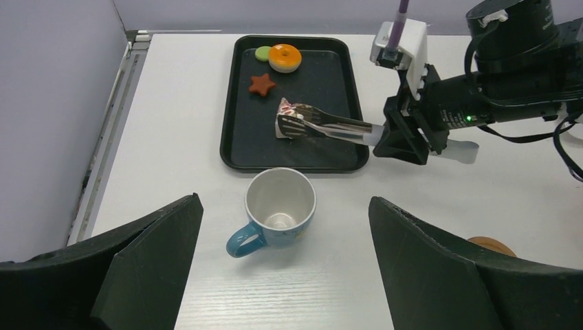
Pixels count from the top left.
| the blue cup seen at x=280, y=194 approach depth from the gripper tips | 14.1 centimetres |
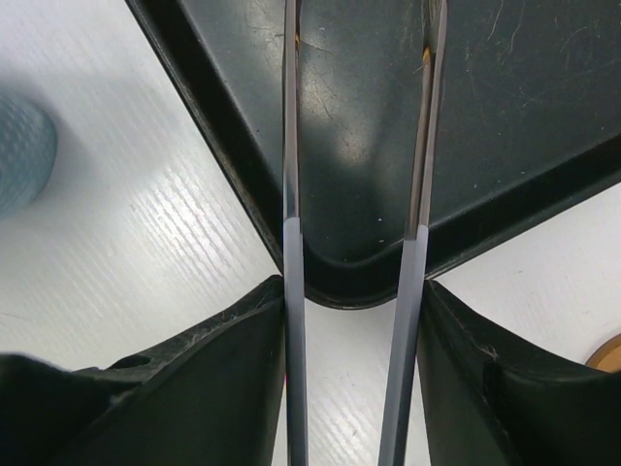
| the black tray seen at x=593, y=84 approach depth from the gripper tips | 11.2 centimetres |
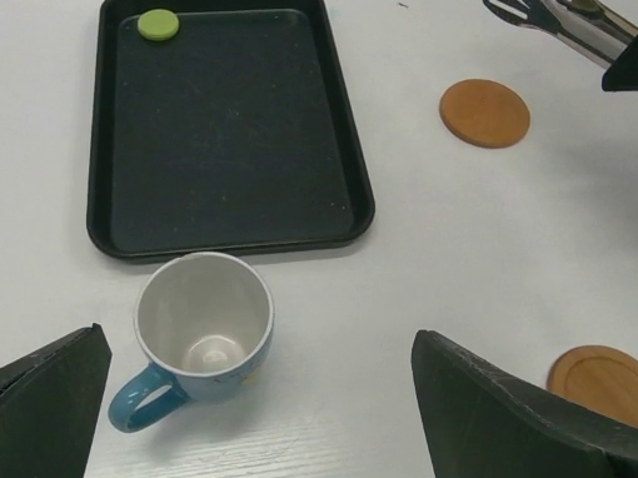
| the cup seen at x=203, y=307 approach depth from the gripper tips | 14.0 centimetres |
